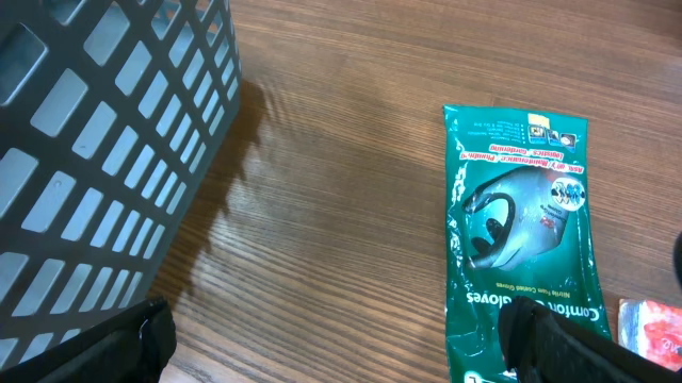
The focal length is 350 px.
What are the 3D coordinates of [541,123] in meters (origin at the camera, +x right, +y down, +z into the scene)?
(0.194, -0.067, 0.332)

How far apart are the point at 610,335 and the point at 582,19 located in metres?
0.35

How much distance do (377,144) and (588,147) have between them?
214 mm

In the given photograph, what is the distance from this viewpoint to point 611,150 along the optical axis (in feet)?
1.13

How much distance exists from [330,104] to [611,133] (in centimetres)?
29.0

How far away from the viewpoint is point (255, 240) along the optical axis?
1.021ft

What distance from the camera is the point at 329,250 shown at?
0.31 meters

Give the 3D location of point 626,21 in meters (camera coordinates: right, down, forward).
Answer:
(0.333, -0.201, 0.401)

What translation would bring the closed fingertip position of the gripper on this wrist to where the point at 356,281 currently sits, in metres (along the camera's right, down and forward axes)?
(0.014, 0.043, 0.205)

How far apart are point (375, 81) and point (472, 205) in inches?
6.53

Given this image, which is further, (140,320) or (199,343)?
(199,343)

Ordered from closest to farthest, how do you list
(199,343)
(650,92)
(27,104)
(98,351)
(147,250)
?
(98,351) < (27,104) < (147,250) < (199,343) < (650,92)

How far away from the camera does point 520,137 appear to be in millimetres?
326

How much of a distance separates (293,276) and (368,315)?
0.07 metres

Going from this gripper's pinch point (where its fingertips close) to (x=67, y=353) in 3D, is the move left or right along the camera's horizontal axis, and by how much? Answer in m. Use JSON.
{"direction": "left", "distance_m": 0.050}

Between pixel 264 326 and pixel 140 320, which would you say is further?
pixel 264 326

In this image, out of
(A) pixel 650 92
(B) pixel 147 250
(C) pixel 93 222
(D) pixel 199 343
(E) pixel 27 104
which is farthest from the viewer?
(A) pixel 650 92

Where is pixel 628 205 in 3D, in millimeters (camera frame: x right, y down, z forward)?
(273, 12, 326)

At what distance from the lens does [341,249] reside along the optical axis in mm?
310

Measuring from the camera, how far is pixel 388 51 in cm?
38.3

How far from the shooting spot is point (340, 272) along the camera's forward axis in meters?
0.30

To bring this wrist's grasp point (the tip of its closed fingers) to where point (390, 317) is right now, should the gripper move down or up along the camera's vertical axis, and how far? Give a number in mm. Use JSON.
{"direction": "down", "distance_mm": 71}

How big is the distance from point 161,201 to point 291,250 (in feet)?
0.37

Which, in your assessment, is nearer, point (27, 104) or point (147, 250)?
point (27, 104)

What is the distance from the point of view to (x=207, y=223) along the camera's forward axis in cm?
31.6

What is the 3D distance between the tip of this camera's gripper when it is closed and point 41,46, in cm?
14.6

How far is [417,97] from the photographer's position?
0.36 m
